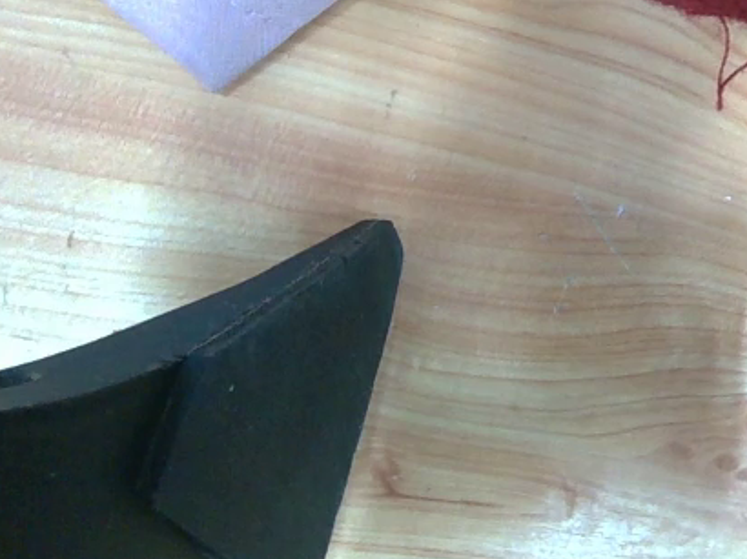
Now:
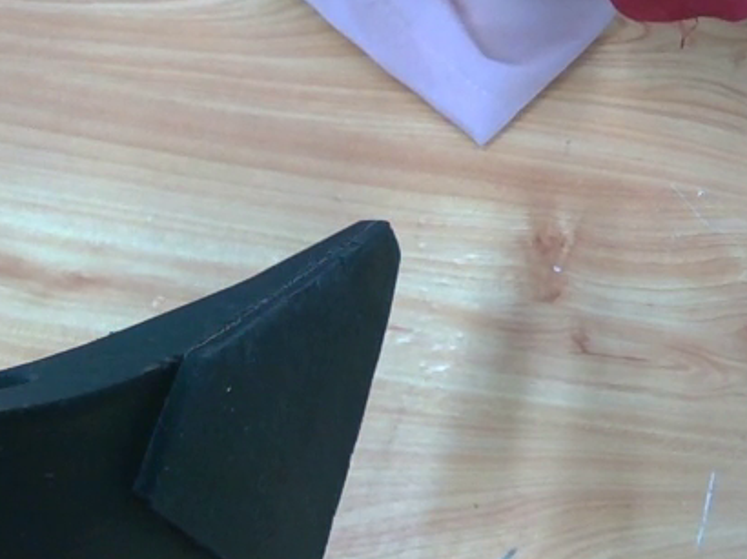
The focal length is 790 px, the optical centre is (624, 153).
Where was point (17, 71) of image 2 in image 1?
out of view
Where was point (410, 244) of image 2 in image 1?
[50, 283]
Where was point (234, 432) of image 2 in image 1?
on the gripper
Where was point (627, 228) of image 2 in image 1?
[488, 267]
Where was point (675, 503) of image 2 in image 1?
out of view
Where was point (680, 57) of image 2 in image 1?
out of view
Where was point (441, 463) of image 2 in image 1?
out of view
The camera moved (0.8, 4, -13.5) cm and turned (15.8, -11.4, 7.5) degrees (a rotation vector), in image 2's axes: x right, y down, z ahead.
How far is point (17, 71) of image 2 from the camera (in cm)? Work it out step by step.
Match in image 1: out of view, so can't triangulate
Depth by eye ≈ 28.6 cm
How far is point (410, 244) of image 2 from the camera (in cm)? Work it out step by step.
Match in image 1: (50, 283)
Lens distortion: too large to triangulate
Depth by eye ≈ 27.4 cm
